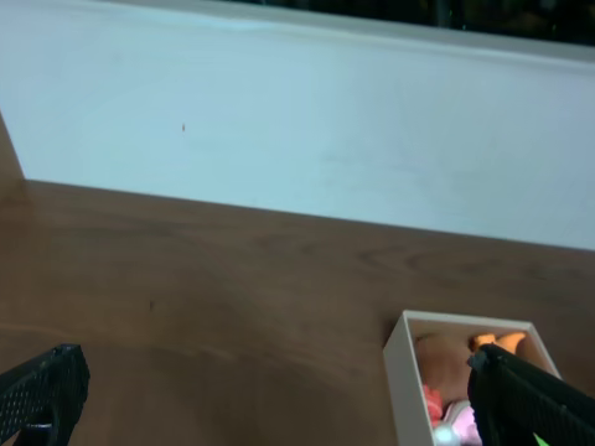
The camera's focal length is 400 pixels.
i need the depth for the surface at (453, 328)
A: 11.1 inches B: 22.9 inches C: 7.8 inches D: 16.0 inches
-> B
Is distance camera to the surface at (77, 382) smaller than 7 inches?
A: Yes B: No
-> A
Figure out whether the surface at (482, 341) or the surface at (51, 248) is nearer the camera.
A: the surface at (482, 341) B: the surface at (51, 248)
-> A
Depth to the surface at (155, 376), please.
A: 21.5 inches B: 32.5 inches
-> A
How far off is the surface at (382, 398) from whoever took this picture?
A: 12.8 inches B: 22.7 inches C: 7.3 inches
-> B
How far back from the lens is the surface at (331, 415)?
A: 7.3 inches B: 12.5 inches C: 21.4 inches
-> C
